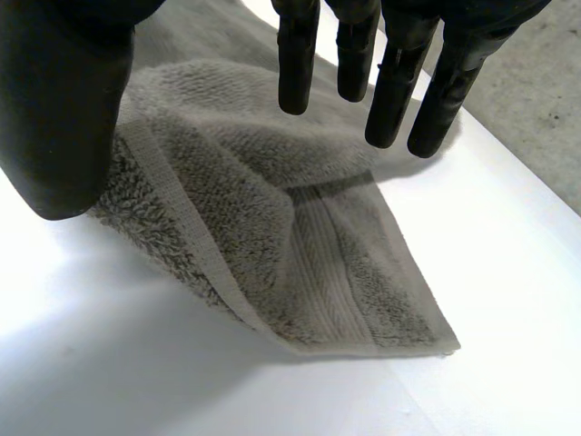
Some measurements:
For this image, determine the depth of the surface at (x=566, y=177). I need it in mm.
553 mm

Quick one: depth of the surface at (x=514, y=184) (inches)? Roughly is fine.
20 in

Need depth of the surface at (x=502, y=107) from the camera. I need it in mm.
587 mm

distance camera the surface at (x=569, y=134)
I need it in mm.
538 mm

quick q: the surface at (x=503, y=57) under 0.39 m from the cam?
no

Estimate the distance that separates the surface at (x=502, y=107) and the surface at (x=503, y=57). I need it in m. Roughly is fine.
0.08 m

